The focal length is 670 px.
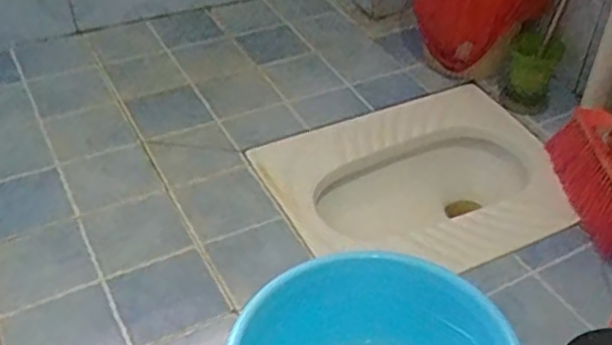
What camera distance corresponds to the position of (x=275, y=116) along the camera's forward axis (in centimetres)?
129.4

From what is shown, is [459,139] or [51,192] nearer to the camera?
[51,192]

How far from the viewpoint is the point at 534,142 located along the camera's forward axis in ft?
4.282

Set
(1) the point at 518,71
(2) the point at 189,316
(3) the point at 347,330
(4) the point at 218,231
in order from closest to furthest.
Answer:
1. (3) the point at 347,330
2. (2) the point at 189,316
3. (4) the point at 218,231
4. (1) the point at 518,71

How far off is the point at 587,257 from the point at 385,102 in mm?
531

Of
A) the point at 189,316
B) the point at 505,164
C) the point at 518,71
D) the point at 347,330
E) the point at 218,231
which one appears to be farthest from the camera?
the point at 518,71

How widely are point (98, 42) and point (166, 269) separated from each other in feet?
2.186

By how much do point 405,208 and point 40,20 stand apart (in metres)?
0.871

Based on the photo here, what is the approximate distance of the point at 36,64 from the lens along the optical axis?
1425 mm

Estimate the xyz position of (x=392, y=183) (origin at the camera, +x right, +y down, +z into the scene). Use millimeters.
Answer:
(167, 22, 1286)

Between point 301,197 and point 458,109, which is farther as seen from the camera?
point 458,109

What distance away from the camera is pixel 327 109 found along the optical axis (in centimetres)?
138.3

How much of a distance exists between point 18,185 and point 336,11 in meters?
0.793

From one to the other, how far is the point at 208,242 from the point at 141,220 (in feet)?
0.390

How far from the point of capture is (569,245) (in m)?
1.078

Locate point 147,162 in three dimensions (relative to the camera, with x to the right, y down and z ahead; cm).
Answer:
(-27.6, -1.8, 121.8)

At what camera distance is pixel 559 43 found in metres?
1.400

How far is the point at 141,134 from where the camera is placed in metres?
1.271

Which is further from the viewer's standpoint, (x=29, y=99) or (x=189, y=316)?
(x=29, y=99)

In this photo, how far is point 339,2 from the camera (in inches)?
64.12

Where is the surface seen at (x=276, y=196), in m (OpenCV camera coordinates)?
(-0.048, 0.042, 1.162)

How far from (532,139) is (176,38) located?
0.796m

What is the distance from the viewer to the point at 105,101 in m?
1.337
